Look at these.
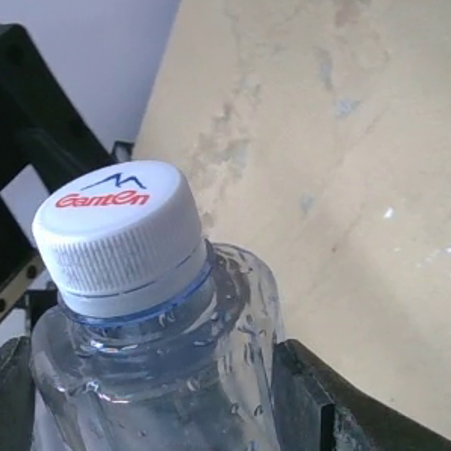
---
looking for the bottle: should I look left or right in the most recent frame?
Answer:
left
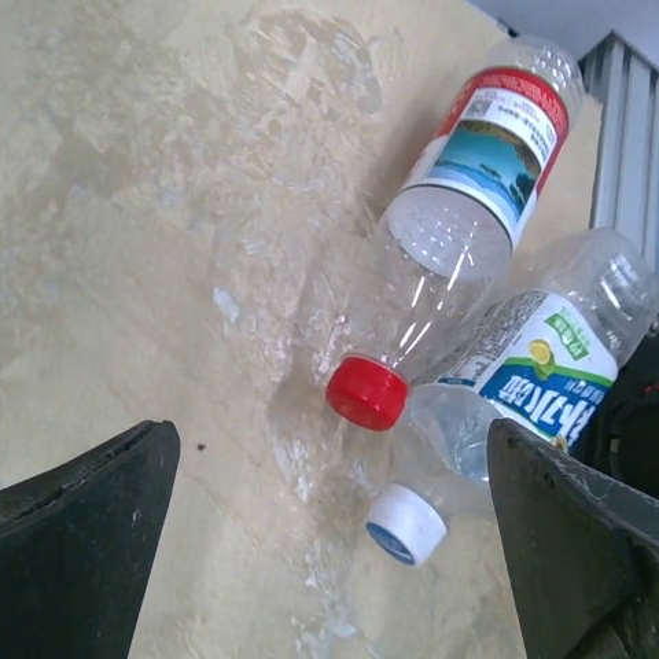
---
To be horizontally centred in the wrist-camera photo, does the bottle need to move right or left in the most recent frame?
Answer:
left
